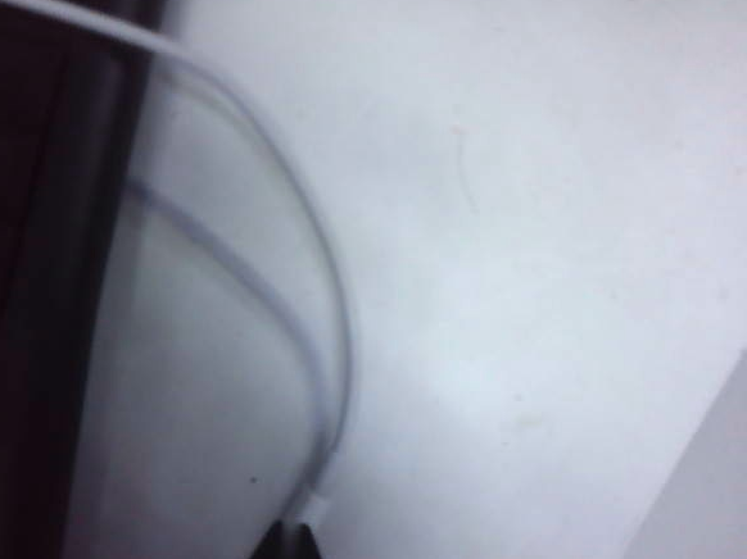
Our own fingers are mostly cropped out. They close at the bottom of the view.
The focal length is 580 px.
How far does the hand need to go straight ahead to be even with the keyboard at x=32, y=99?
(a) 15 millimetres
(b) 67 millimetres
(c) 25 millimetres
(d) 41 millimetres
b
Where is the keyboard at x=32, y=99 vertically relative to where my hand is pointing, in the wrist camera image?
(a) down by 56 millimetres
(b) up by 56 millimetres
b
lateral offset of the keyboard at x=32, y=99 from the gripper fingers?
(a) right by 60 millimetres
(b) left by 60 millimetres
b
